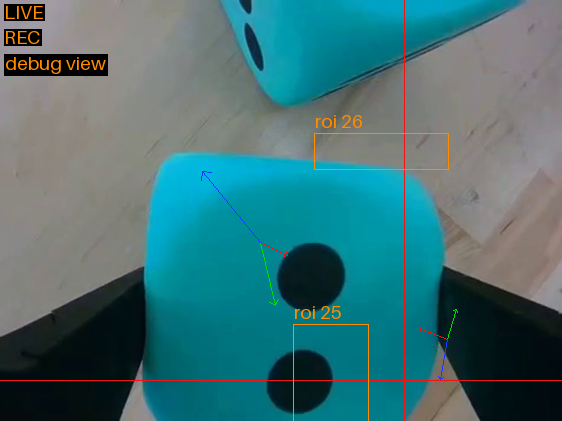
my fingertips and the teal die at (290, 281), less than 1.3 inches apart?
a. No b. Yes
b. Yes
